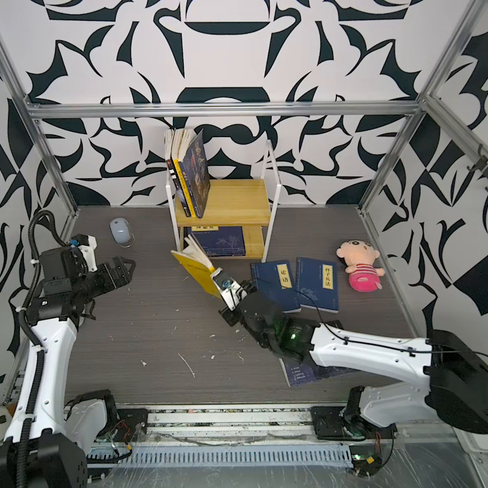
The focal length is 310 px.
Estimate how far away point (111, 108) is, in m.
0.965
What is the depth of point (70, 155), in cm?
111.5
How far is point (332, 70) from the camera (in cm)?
89.2
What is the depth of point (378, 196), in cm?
121.2
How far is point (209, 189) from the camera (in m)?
0.996
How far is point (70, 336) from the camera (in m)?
0.518
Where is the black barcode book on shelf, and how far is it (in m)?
(168, 134), 0.847 m
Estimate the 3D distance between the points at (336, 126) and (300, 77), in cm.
22.5
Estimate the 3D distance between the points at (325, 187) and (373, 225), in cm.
25.5
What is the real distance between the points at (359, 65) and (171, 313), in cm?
90.8
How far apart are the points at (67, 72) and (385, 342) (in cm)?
102.0
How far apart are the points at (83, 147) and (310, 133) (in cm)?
79.0
